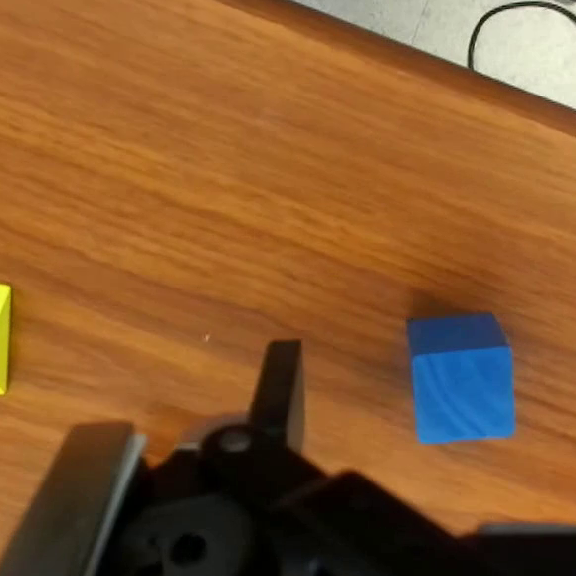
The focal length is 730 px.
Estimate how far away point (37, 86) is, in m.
0.218
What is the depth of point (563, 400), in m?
0.247
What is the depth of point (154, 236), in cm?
23.1
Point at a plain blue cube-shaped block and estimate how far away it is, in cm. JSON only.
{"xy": [462, 392], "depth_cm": 21.1}
